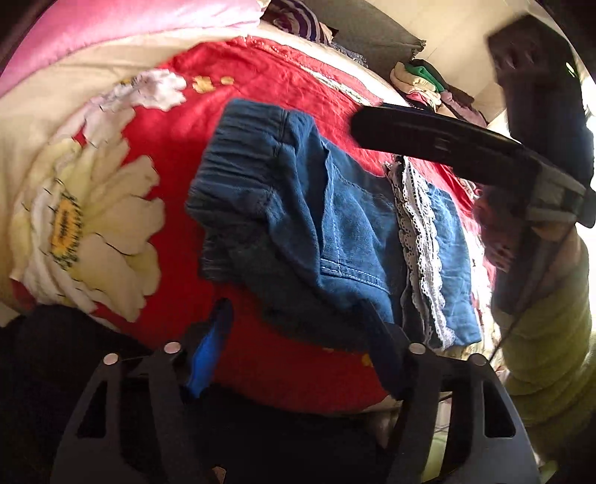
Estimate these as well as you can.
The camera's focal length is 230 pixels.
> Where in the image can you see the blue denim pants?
(328,231)
